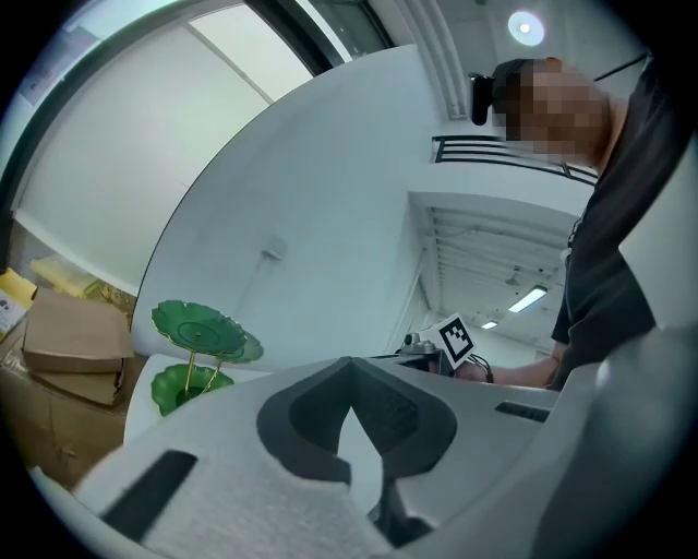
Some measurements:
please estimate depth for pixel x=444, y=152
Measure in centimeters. Estimated at 160.5 centimeters.
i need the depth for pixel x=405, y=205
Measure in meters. 1.493 meters, roughly.
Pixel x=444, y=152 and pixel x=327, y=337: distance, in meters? 2.467 meters or so.
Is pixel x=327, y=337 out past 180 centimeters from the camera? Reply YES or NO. NO
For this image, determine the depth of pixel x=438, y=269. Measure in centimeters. That's 302.4 centimeters.
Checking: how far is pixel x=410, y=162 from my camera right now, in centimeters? 139.5 centimeters from the camera.
